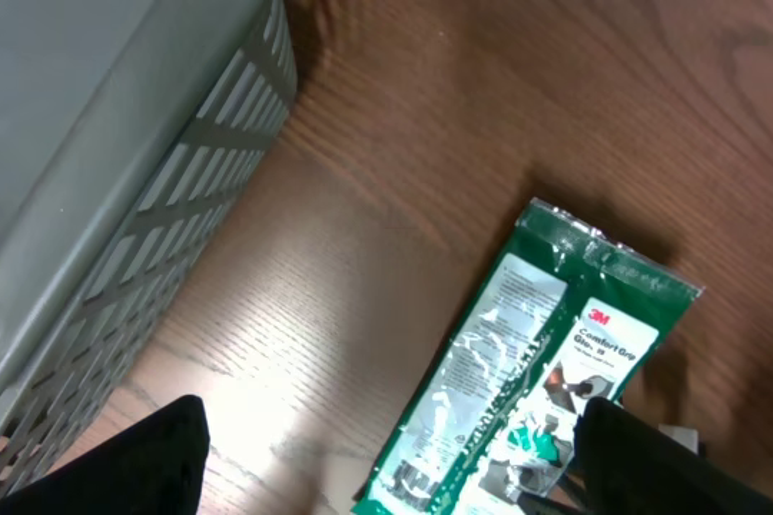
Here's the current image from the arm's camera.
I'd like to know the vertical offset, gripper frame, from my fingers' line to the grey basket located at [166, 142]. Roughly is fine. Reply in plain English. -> Go 5 centimetres up.
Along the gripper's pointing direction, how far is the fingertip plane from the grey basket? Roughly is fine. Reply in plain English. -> 5 centimetres or so.
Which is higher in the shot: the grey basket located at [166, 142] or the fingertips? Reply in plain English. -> In the shot, the grey basket located at [166, 142] appears higher than the fingertips.
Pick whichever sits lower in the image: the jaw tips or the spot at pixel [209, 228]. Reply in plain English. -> The jaw tips are lower in the image.
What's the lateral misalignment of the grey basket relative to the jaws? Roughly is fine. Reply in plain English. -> 6 centimetres to the left.
